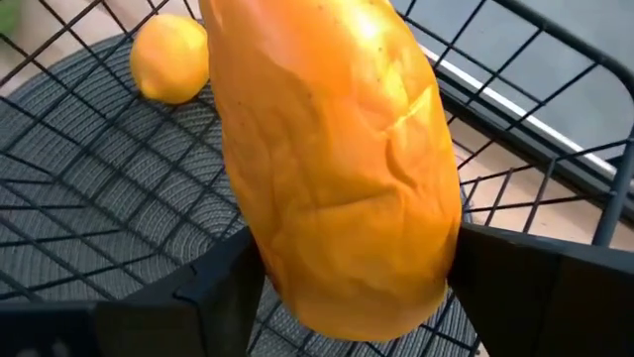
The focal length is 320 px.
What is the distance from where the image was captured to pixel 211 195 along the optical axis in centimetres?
23.1

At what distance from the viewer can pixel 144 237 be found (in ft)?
0.715

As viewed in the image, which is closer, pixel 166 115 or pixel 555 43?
pixel 166 115

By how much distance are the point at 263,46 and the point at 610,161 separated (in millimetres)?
336

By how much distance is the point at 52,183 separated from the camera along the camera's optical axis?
221mm

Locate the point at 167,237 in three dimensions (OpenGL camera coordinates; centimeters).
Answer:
(-10.7, -4.0, -22.0)

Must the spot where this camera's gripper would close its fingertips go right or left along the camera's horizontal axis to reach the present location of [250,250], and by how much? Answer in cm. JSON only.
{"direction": "left", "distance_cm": 3.0}

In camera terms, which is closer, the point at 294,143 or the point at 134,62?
the point at 294,143

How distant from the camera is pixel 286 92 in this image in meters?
0.065

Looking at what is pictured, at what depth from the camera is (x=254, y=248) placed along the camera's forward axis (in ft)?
0.286

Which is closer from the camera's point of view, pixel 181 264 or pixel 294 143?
pixel 294 143

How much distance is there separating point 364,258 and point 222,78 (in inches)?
2.03

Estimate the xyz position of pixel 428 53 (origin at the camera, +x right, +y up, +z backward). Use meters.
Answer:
(0.090, 0.109, -0.277)

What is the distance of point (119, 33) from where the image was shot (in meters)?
0.260

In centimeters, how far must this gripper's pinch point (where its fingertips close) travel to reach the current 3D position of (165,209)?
16.8

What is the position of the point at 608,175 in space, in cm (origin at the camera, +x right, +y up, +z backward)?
(23.0, 0.3, -25.7)

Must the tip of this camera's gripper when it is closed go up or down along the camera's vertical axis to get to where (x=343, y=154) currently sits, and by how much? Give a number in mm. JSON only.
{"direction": "up", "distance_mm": 24}

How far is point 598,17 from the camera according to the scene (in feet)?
1.067

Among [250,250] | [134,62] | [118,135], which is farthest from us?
[118,135]

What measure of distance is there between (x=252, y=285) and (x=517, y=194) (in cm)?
24.7

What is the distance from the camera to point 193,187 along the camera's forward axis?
0.231 meters

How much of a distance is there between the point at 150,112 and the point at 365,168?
22.9 centimetres

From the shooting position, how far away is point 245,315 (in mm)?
82

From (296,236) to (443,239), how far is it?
3.7 centimetres

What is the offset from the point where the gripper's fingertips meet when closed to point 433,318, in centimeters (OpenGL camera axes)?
(6.6, -7.9, -11.5)

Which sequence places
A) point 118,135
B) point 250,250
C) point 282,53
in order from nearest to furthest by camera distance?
point 282,53 < point 250,250 < point 118,135
